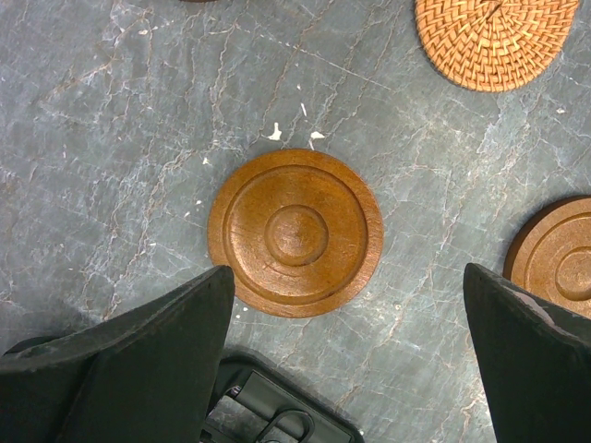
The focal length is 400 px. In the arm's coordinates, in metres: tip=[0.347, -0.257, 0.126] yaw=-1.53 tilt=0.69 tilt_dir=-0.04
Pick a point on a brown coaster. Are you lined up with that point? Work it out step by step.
Brown coaster: at (295, 230)
Where the gripper would land if lowered straight down: (336, 220)
Gap right in the image ≈ -0.026 m
Gap up in the image ≈ -0.006 m
Image right, in the arm's axes = (cos(yaw), sin(yaw)) = (cos(-1.53), sin(-1.53)) = (0.041, -0.999)
Image up, in the arm's axes = (-sin(yaw), cos(yaw)) = (0.999, 0.041)
Move = gap right × image right + gap up × image up = -0.026 × (0.041, -0.999) + (-0.006) × (0.999, 0.041) = (-0.007, 0.026) m
Goal = tip + move = (0.347, -0.257) + (-0.007, 0.026) = (0.340, -0.231) m
Length of the move = √((-0.007)² + 0.026²) = 0.027 m
Lined up (within 0.02 m)? 0.027 ≥ 0.02, so no
